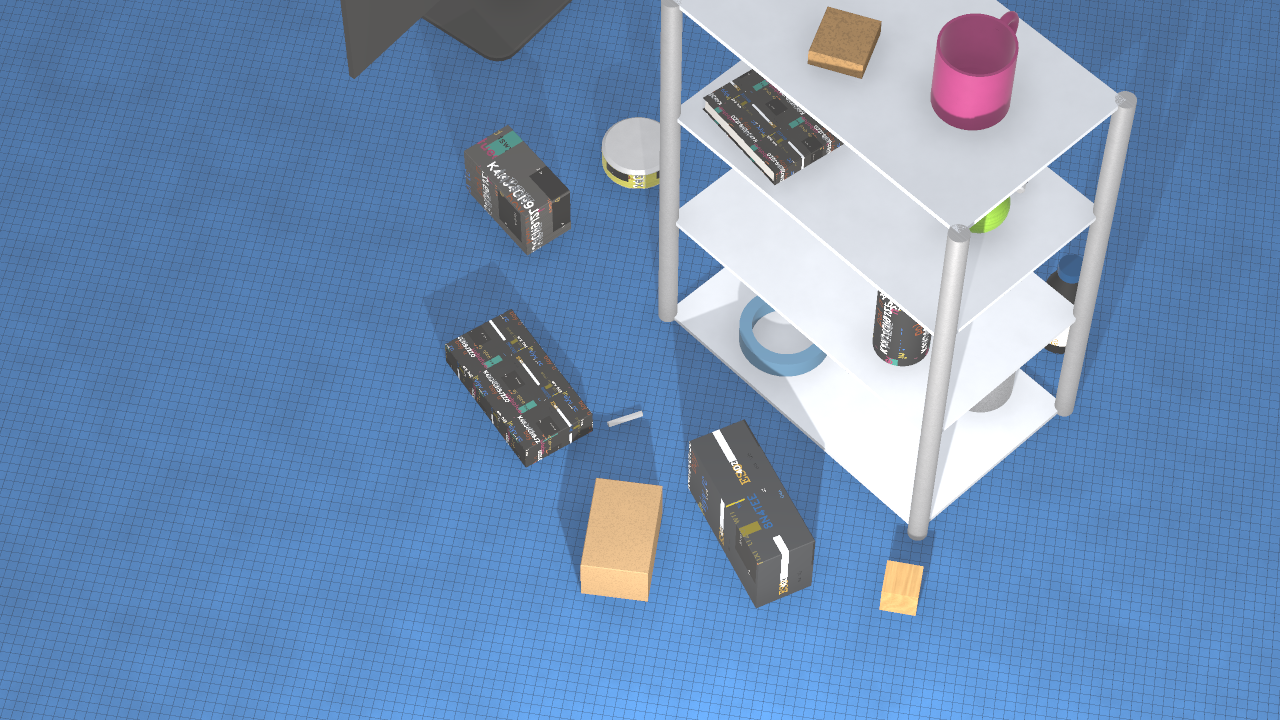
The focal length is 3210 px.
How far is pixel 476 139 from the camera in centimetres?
377.4

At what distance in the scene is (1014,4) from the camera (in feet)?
12.756

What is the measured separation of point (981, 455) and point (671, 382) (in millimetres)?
354

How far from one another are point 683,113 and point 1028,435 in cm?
55.2

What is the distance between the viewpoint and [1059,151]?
10.083ft

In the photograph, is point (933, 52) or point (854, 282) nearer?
point (933, 52)

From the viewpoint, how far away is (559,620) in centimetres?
341.5

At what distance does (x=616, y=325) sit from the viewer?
142.77 inches

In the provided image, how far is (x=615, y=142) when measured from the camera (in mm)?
3727

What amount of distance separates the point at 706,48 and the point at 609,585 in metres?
0.762

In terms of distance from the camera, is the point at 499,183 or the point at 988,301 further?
the point at 499,183

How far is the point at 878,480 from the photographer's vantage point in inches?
138.01

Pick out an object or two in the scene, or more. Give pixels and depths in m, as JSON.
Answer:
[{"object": "can", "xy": [633, 153], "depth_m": 3.718}]

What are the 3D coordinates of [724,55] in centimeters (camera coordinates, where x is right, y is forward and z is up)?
(10.1, 384.4, 36.4)

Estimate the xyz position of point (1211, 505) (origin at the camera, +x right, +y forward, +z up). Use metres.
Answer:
(0.622, 3.495, -0.158)

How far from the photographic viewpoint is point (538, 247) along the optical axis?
3683 mm

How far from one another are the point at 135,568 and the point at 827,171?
2.820 feet
